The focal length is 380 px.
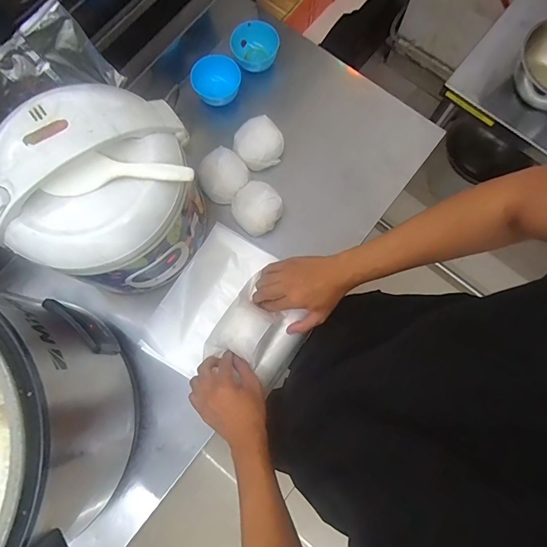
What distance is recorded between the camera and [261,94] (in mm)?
782

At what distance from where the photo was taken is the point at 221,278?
2.201ft

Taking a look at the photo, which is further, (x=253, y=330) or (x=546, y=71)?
(x=546, y=71)

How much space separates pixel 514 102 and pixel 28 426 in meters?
0.918

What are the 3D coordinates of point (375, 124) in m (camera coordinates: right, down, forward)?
(0.202, -0.296, 0.762)

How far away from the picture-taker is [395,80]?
1778mm

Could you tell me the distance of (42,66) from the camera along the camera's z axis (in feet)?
1.783

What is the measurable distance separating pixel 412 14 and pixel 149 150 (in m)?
1.476

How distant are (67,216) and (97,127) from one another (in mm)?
109

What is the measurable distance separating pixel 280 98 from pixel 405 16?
1.083 m

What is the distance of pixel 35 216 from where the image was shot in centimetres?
45.0

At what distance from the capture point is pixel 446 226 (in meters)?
0.471

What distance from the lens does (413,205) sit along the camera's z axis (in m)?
1.516

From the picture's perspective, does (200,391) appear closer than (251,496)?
No

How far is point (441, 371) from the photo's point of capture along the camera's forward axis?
33.7 cm

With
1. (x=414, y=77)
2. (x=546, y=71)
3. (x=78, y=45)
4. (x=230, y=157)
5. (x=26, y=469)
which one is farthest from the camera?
(x=414, y=77)

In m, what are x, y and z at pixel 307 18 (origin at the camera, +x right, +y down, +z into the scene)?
(0.101, -0.744, 1.119)

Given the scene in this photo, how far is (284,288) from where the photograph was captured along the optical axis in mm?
592

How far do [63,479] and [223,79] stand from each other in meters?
0.723

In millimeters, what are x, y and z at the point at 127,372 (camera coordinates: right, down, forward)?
(-224, 153, 590)

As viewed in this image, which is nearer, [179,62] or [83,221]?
[83,221]

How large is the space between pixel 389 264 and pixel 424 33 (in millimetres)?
1404

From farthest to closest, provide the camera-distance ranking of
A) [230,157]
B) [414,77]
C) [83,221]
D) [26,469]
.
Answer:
[414,77] → [230,157] → [83,221] → [26,469]
